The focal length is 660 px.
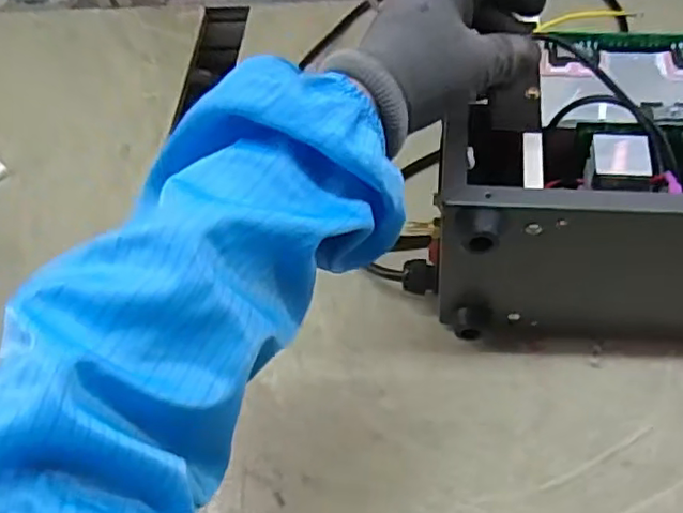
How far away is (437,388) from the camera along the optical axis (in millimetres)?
498

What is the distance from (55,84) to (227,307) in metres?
0.595

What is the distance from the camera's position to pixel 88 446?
0.223 m

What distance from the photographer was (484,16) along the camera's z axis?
387mm

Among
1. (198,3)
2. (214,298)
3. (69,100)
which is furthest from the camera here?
(198,3)

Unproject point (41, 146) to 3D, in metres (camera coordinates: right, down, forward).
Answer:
(-0.303, -0.110, 0.715)

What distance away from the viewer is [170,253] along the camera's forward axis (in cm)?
26.0

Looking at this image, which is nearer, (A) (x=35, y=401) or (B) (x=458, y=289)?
(A) (x=35, y=401)

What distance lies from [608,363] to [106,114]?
55.8 cm

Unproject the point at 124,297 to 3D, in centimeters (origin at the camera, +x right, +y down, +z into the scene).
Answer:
(-7.9, 1.6, 25.0)

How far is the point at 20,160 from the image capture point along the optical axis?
70.7 cm

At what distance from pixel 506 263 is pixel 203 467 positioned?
0.942 feet

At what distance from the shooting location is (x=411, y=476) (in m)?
0.461

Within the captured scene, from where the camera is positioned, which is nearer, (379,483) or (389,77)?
(389,77)

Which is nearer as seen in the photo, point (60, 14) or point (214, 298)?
point (214, 298)

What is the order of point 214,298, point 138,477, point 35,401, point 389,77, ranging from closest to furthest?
point 35,401
point 138,477
point 214,298
point 389,77

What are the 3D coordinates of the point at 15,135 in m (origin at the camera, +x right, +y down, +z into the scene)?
(-0.333, -0.122, 0.727)

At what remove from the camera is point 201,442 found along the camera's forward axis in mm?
279

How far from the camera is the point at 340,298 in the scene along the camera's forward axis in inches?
21.96

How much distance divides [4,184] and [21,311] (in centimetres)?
50.3

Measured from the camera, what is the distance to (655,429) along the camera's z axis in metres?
0.451

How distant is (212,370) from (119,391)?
0.037m
